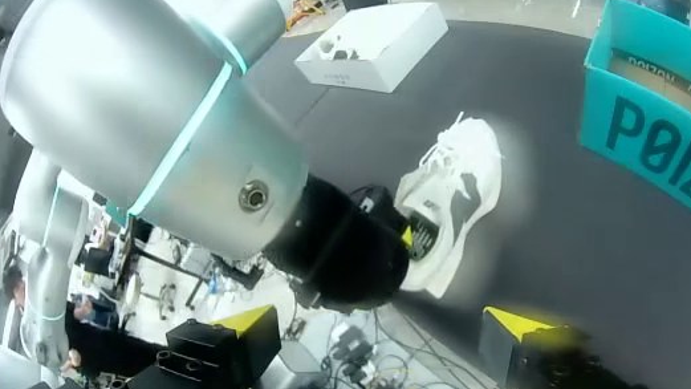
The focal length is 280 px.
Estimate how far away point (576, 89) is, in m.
0.403
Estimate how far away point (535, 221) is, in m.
0.355
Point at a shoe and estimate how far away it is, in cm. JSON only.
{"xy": [451, 199], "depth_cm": 34.2}
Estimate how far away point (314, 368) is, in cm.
102.7
